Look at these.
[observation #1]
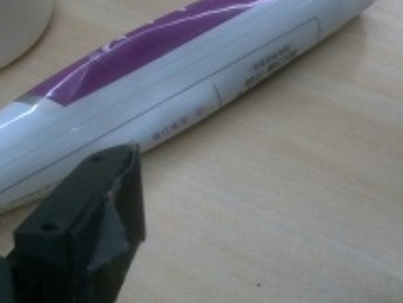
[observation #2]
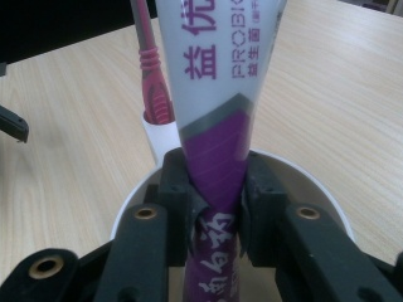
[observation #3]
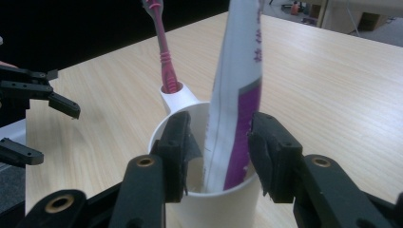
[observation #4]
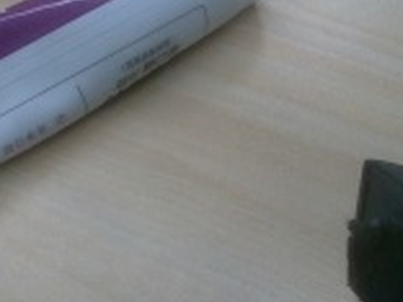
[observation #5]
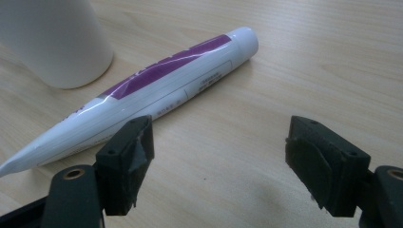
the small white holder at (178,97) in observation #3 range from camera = 16.2 cm
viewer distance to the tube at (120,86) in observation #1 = 14.9 cm
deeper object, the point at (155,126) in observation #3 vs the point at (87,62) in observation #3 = the point at (87,62) in observation #3
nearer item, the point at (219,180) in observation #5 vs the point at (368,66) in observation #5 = the point at (219,180) in observation #5
